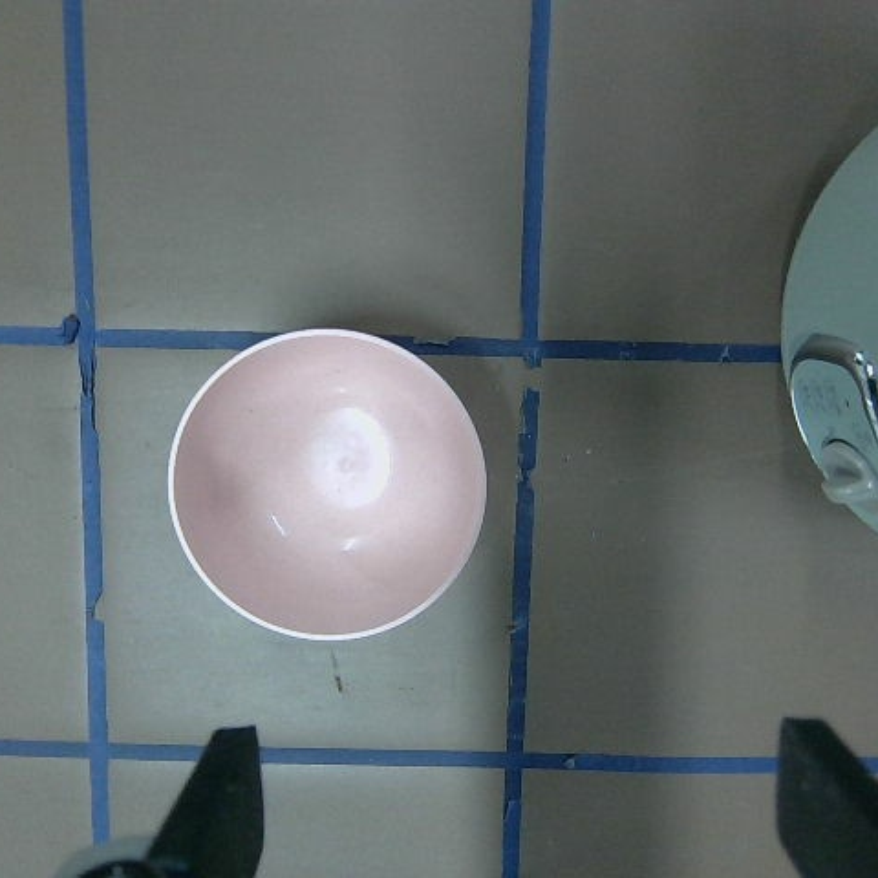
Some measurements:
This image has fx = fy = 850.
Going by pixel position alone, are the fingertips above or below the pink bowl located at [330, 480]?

Below.

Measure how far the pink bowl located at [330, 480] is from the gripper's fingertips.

About 313mm.

